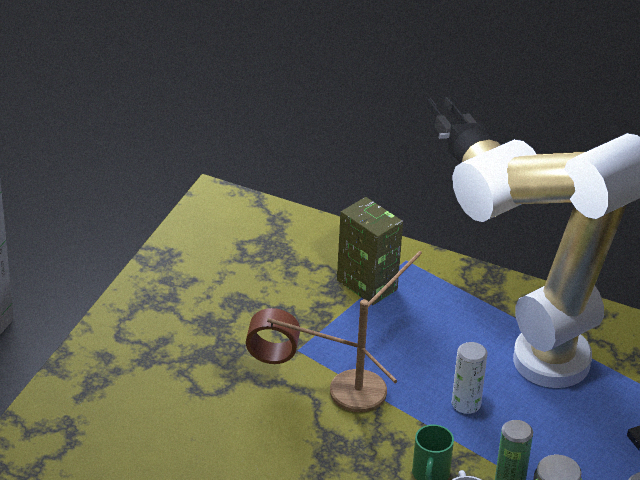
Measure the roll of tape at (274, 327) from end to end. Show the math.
Physical size ≈ 10.3 cm
Endpoints: (266, 362), (279, 309)
Size in the image = √((279 − 266)² + (362 − 309)²) = 55 px
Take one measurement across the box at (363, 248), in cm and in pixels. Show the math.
Physical size ≈ 11.7 cm
Endpoints: (339, 247), (400, 251)
Size in the image = √((400 − 339)² + (251 − 247)²) = 61 px
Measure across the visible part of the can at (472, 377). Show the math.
Physical size ≈ 5.1 cm
Endpoints: (454, 376), (483, 379)
Size in the image = √((483 − 454)² + (379 − 376)²) = 29 px
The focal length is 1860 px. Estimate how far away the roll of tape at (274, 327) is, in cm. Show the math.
Depth = focal length × physical size ÷ size in the image = 1860 × 10.3 ÷ 55 = 348.3 cm
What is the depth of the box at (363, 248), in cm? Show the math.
Depth = focal length × physical size ÷ size in the image = 1860 × 11.7 ÷ 61 = 356.8 cm
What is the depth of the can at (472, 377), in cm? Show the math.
Depth = focal length × physical size ÷ size in the image = 1860 × 5.1 ÷ 29 = 327.1 cm
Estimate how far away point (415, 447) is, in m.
3.164
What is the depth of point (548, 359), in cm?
337.6
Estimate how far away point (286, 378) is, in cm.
337.8
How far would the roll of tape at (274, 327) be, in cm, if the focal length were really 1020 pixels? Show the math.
Depth = focal length × physical size ÷ size in the image = 1020 × 10.3 ÷ 55 = 191.0 cm
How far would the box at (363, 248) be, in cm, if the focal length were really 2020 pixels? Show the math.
Depth = focal length × physical size ÷ size in the image = 2020 × 11.7 ÷ 61 = 387.4 cm
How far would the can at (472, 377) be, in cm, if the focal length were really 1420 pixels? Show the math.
Depth = focal length × physical size ÷ size in the image = 1420 × 5.1 ÷ 29 = 249.7 cm
